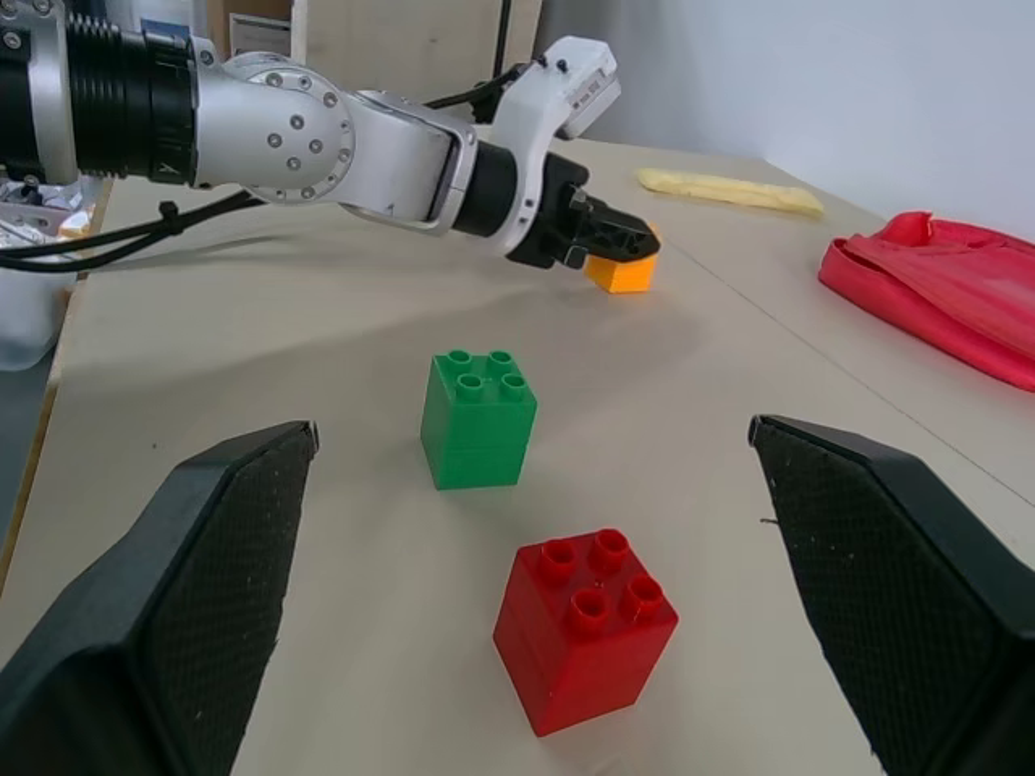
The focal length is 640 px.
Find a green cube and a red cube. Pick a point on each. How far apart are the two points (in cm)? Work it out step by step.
Green cube: pixel (479, 400), depth ≈ 21.7 cm
Red cube: pixel (587, 621), depth ≈ 14.5 cm
Difference in the image plane ≈ 5.6 cm
Depth difference = 21.7 - 14.5 = 7.2 cm
Distance = sqrt(difference in the image plane^2 + depth difference^2) = sqrt(5.6^2 + 7.2^2) = 9.1 cm
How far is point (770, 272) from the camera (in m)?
0.51
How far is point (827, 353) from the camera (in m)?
0.40
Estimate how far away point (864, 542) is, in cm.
7.4
